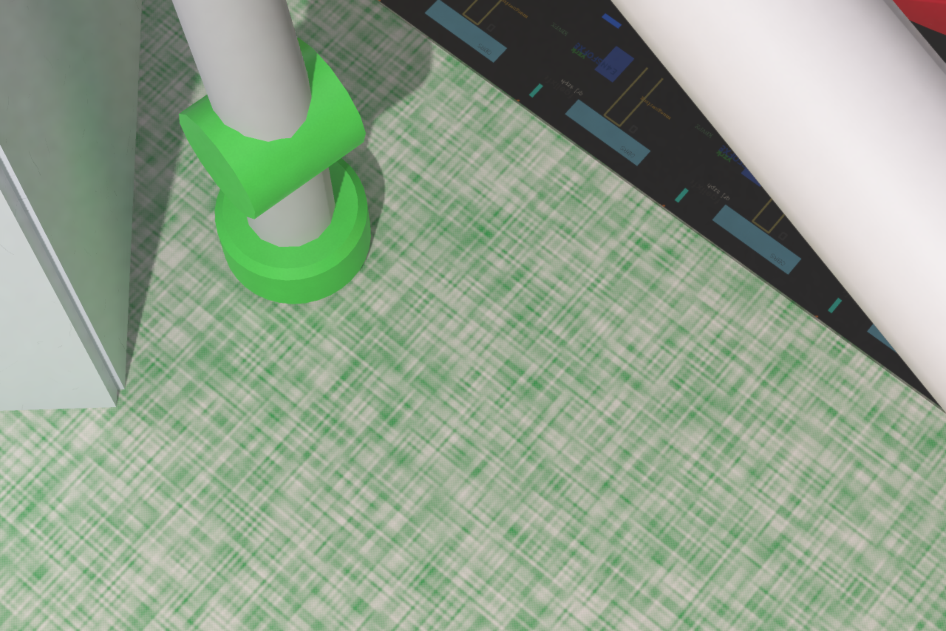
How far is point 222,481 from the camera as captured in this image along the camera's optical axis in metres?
0.849

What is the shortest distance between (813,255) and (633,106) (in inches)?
7.79

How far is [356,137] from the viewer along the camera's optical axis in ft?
2.592

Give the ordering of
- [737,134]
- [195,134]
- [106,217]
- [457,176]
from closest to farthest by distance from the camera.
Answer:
1. [737,134]
2. [195,134]
3. [106,217]
4. [457,176]

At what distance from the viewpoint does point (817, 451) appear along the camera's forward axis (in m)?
0.851

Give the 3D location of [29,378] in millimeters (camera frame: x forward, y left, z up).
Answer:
(827, 192, -27)

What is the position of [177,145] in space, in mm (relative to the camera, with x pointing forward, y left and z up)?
(914, 142, 82)

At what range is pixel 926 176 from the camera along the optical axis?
34.0 centimetres

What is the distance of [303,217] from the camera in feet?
2.729

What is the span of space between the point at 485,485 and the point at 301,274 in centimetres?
12.5

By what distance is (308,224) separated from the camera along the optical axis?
0.840 metres

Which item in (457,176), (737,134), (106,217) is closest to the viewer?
(737,134)

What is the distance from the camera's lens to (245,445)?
0.855 metres

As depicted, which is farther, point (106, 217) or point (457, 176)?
point (457, 176)

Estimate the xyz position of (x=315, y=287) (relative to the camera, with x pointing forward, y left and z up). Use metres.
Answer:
(0.865, 0.071, 0.013)

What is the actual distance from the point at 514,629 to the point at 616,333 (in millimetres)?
145

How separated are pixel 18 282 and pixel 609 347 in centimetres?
27.6

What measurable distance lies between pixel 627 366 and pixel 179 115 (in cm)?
23.4

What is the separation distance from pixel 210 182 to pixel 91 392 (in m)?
0.123

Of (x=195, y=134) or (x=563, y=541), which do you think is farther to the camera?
(x=563, y=541)

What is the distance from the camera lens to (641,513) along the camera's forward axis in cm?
84.1

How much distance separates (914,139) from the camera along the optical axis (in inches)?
13.44

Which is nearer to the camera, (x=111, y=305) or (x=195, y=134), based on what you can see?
(x=195, y=134)
